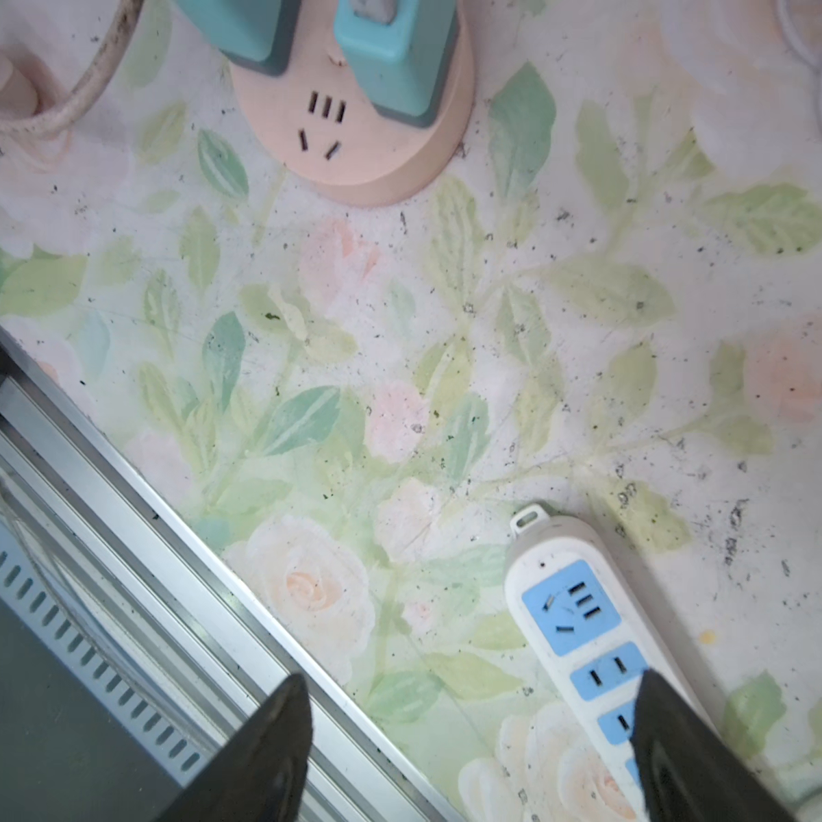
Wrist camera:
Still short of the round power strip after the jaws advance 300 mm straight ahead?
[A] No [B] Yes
[A]

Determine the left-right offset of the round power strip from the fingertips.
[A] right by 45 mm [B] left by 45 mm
[B]

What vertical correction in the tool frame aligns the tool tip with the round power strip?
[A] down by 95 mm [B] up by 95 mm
[B]

